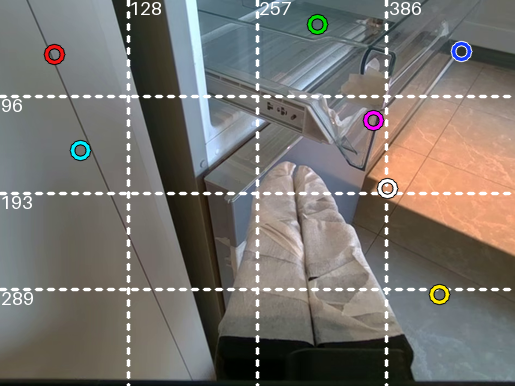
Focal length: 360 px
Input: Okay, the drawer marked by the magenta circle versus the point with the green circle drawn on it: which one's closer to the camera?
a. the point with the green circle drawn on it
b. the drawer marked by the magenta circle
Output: b
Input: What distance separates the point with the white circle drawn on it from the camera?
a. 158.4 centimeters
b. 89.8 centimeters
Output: a
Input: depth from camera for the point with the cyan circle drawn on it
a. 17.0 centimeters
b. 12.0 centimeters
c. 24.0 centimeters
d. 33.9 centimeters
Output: d
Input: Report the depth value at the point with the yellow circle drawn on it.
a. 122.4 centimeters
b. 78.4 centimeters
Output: a
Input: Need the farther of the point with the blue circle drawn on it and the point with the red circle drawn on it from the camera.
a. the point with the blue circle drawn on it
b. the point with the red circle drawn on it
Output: a
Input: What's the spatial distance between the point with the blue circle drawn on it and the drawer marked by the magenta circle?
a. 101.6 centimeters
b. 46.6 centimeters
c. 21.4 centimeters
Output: b
